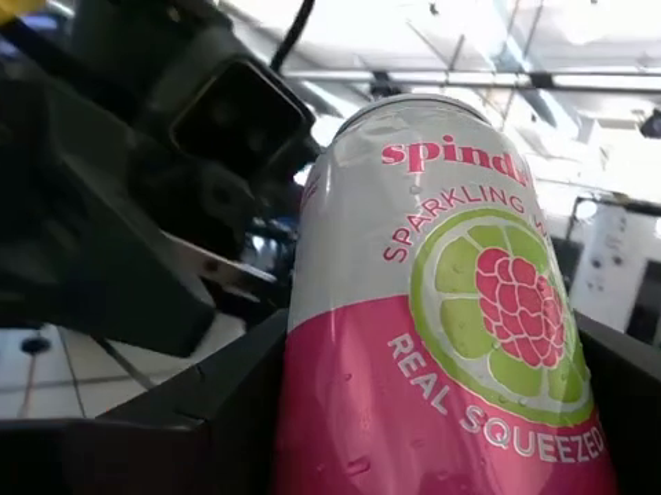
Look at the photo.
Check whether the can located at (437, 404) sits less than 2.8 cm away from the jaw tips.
no
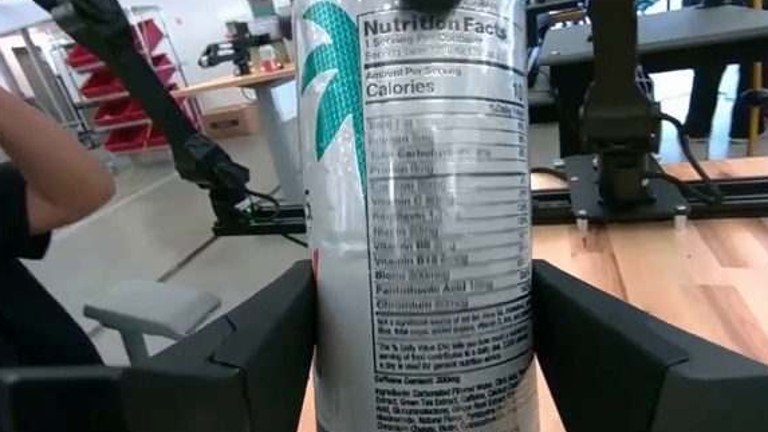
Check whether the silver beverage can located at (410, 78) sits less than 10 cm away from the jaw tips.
yes
